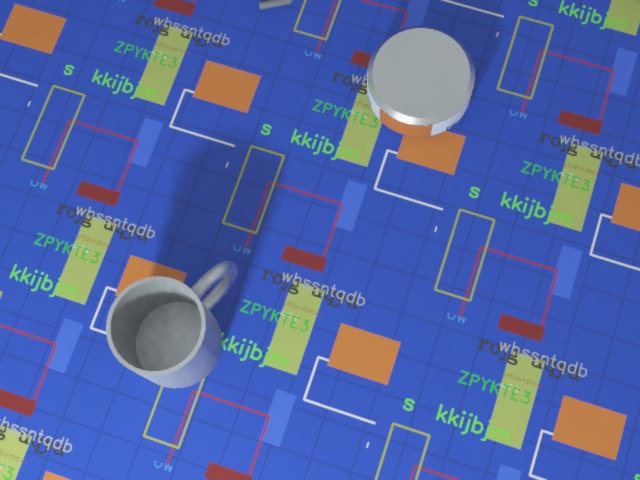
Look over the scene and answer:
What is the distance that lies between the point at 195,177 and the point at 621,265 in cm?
34.4

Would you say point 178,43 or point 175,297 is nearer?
point 175,297

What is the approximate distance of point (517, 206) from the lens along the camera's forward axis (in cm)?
76.9

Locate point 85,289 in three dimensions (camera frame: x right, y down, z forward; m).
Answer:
(-0.185, 0.039, 0.766)

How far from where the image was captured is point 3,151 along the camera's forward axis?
2.621ft

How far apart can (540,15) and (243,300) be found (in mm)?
342

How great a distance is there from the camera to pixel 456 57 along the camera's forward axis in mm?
765

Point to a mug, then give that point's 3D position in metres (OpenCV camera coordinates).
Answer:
[169,327], at (-0.117, 0.068, 0.752)

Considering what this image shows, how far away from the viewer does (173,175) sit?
787 millimetres

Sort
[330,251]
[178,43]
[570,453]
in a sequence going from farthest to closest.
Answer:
[178,43]
[330,251]
[570,453]

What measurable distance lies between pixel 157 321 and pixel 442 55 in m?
0.306

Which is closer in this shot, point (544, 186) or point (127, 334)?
point (127, 334)

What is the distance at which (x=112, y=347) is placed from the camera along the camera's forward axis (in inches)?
26.37

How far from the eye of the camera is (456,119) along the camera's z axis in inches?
30.51

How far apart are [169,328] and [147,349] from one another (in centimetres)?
2.3

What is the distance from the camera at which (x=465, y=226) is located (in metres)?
0.766

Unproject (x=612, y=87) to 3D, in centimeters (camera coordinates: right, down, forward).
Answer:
(23.9, -12.4, 79.1)

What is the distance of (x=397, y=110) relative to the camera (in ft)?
2.481
